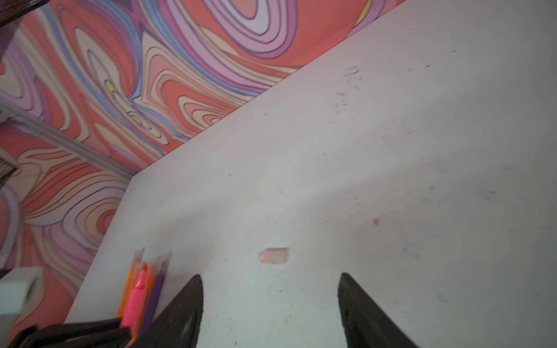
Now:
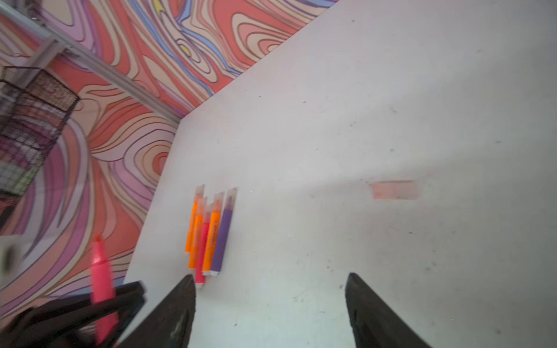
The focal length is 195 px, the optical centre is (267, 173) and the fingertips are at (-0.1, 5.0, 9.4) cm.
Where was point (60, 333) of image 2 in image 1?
out of view
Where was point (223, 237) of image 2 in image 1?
[153, 304]
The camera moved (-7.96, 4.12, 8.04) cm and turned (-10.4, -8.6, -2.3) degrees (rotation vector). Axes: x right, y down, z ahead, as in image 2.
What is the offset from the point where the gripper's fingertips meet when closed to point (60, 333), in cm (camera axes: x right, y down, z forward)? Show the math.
In image 1: out of view, so can't triangulate
Depth by eye ≈ 15.6 cm
Right of the camera ≈ -16.6 cm
Down from the camera ≈ 12.1 cm
Offset = (right, down, depth) - fingertips = (-16.6, 12.1, 15.6) - (-0.1, 5.0, 9.4) = (-16.5, 7.1, 6.2) cm
Is that point where the fingertips would close? no
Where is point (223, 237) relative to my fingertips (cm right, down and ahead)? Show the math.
In image 1: (153, 304)
Lens distortion: small
With the camera's turn undone = (153, 304) rotated by (10.4, 8.6, 2.3) degrees = (194, 248)
Parallax in x = 194 - 223 = -29 px
Pixels from centre = 194 - 267 = -73 px
Depth = (focal length × move right - pixels from centre × move ahead) / parallax = (195 × (-7.96) - (-73) × 8.04) / (-29) = (-1552.2 - (-586.92)) / (-29) = -965.28 / (-29) = 33.3 cm
Right of the camera ≈ -7.5 cm
Down from the camera ≈ 10.3 cm
Offset = (right, down, depth) - fingertips = (-7.5, 10.3, 33.3) - (-0.1, 5.0, 9.4) = (-7.4, 5.3, 23.9) cm
Is that point where the fingertips would close? no
